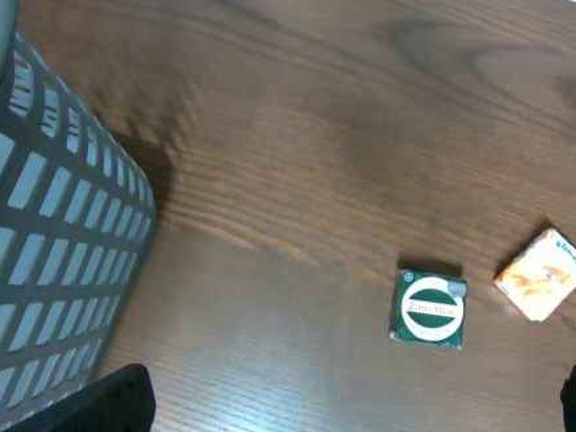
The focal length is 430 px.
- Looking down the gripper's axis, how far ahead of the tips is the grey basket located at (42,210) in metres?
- roughly 0.121 m
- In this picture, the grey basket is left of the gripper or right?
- left
